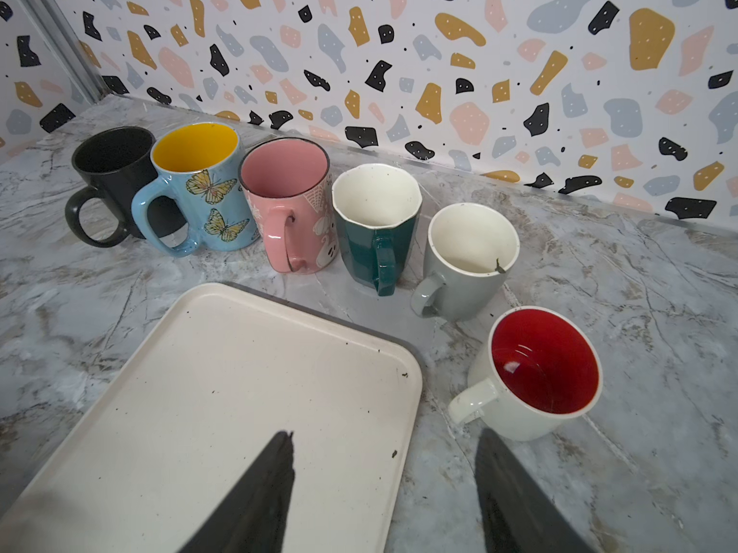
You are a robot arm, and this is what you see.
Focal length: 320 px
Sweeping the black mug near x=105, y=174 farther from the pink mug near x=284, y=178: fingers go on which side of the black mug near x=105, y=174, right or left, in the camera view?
right

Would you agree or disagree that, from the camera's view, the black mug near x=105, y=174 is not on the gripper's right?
agree

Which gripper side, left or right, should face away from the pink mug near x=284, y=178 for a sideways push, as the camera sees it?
right

